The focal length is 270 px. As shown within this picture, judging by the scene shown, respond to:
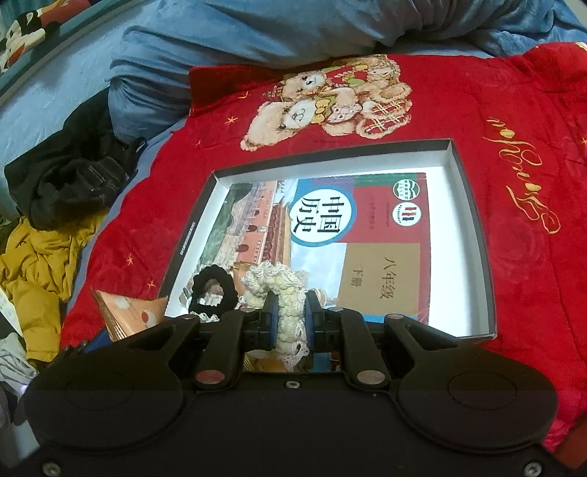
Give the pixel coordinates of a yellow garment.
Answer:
(37, 257)

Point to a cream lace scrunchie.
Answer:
(278, 282)

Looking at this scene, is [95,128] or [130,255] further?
[95,128]

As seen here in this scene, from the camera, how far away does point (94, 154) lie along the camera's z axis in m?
0.598

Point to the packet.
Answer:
[128, 312]

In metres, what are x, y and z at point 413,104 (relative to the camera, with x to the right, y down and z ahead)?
(0.191, -0.197, 0.365)

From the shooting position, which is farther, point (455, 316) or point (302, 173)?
point (302, 173)

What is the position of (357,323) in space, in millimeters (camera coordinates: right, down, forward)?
(21, 30, 82)

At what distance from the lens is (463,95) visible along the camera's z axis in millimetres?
339

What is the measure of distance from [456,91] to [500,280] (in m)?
0.334

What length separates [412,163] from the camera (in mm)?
290

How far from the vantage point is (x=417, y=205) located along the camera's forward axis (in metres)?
0.263

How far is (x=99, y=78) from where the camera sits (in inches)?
26.87

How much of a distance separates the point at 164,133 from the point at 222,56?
0.251 meters

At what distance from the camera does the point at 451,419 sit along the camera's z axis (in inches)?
1.49

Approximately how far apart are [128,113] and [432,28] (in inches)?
30.48

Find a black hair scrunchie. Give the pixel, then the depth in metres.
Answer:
[212,289], 0.277 metres

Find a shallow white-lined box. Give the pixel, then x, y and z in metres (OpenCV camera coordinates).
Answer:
(471, 235), at (0.166, 0.004, 0.213)

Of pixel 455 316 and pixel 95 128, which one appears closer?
pixel 455 316

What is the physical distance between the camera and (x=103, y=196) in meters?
0.518

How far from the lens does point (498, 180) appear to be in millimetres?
242

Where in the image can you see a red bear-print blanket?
(520,109)

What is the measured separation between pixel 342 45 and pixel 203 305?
0.545 m
